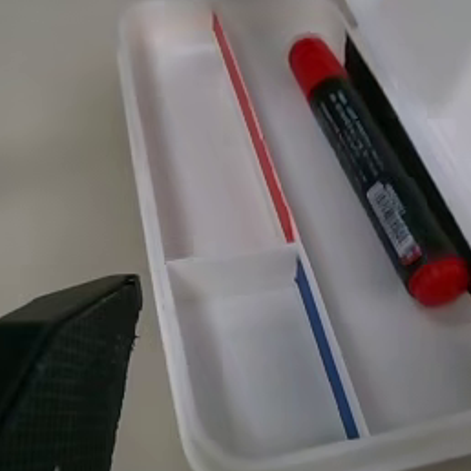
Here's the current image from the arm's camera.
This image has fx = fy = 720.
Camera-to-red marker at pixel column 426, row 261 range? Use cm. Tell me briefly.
18.6 centimetres from the camera.
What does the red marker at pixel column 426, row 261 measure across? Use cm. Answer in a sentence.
That'd be about 1.5 centimetres.
